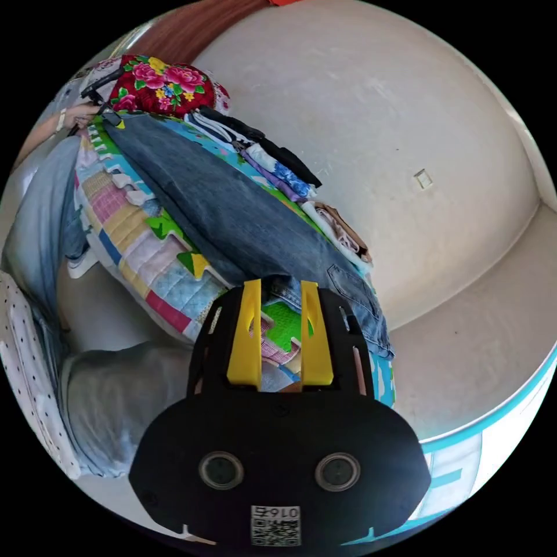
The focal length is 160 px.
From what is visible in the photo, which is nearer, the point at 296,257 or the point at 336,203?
the point at 296,257

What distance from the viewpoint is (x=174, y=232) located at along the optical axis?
23.7 cm

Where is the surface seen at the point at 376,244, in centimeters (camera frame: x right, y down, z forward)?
(82.0, -31.5, 117.7)

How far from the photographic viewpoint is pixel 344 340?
2.86 inches

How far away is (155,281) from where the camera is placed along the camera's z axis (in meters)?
0.227

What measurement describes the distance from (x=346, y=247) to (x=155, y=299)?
867 mm

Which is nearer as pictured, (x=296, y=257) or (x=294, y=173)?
(x=296, y=257)

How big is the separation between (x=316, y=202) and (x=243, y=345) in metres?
0.898

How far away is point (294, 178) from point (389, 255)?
1.021 metres

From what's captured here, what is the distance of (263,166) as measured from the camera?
2.443ft

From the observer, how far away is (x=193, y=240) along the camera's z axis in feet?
0.830

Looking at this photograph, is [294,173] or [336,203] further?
[336,203]

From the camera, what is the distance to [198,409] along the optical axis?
0.043 metres

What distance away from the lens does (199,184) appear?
0.331 metres

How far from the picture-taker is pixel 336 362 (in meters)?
0.063

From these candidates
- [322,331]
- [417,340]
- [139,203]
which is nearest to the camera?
[322,331]

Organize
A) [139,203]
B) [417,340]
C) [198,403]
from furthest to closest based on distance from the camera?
[417,340], [139,203], [198,403]

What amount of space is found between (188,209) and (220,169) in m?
0.284

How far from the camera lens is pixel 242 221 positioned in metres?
0.351

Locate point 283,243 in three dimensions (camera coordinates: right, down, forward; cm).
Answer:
(1.8, -9.9, 40.6)

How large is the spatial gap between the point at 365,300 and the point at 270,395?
50.9 cm

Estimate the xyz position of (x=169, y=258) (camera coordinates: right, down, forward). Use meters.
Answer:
(-0.179, -0.041, 0.238)

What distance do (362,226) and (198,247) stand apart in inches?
49.46
